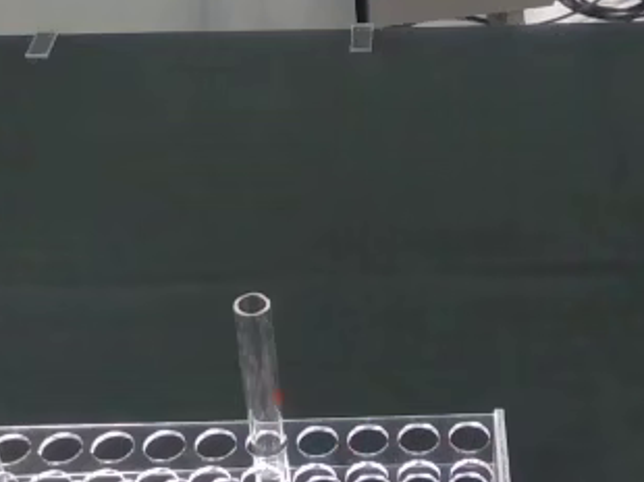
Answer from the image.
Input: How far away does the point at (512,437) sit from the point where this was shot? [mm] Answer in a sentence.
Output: The camera is separated from the point at (512,437) by 684 millimetres.
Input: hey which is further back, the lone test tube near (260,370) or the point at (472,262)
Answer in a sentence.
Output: As for the lone test tube near (260,370) and the point at (472,262), the farther away is the point at (472,262).
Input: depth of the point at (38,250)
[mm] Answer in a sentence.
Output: Along the camera's viewing axis, the point at (38,250) is 850 millimetres out.
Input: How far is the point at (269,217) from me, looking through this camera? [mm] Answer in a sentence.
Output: The distance from the camera to the point at (269,217) is 866 millimetres.
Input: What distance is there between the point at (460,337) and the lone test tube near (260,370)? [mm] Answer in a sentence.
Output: A straight line from the point at (460,337) to the lone test tube near (260,370) would be 221 millimetres long.
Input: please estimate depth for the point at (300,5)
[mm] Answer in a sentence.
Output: The point at (300,5) appears at a camera distance of 1883 millimetres.
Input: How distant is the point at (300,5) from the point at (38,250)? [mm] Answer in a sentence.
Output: As the crow flies, the point at (38,250) to the point at (300,5) is 1102 millimetres.
